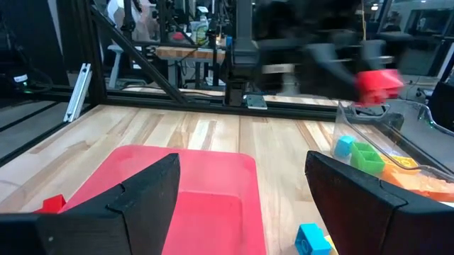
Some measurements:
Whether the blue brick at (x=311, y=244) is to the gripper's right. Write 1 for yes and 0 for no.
1

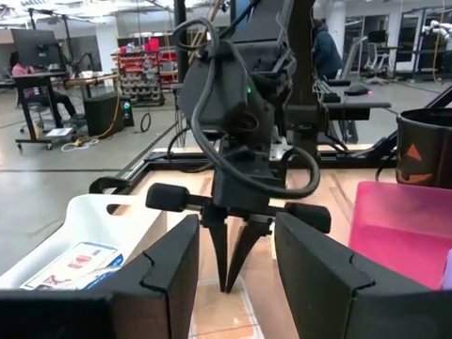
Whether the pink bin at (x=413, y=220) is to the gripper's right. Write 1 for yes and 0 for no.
1

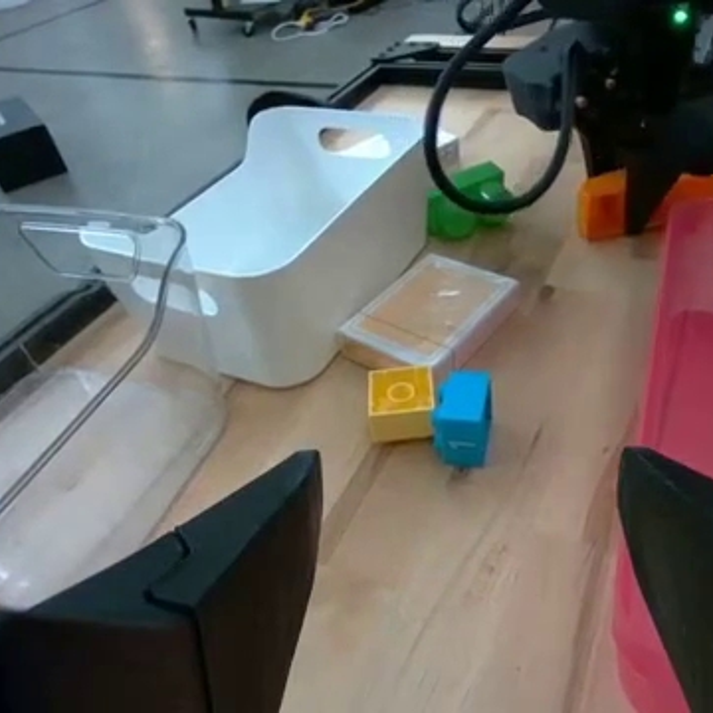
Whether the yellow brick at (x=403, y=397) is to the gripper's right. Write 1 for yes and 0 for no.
0

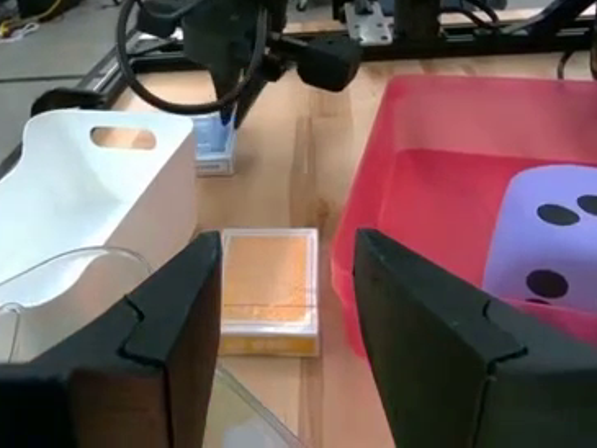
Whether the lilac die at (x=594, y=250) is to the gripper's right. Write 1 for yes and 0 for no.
1

